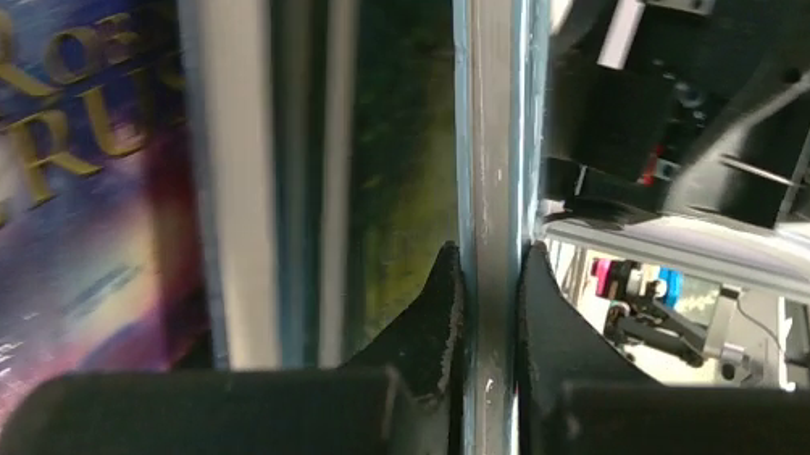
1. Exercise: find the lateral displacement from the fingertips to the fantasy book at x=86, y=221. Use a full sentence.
To be in line with the fantasy book at x=86, y=221, the fingertips should slide 9.7cm to the left.
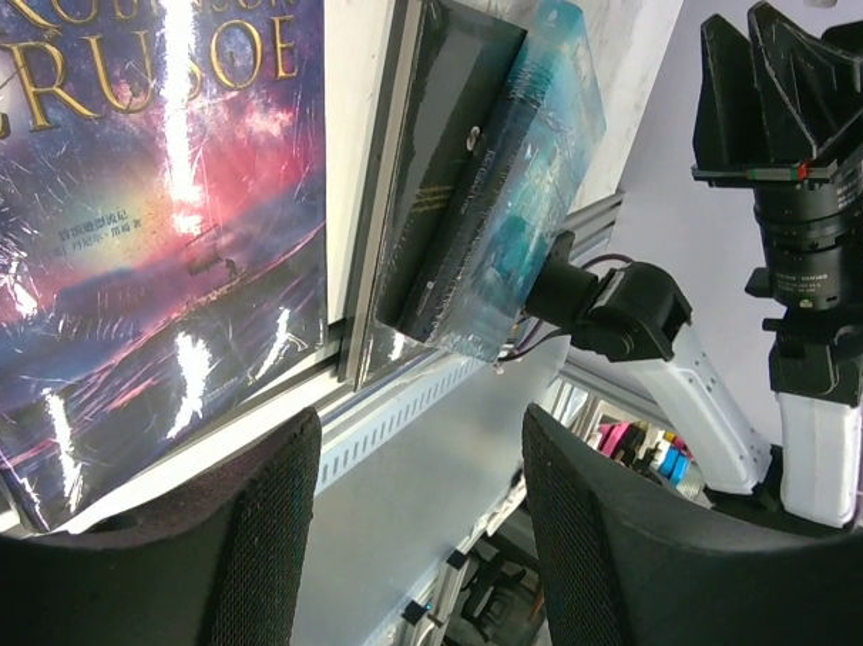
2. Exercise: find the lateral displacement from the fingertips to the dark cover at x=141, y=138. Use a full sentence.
To be in line with the dark cover at x=141, y=138, the fingertips should slide 8.3cm to the left.
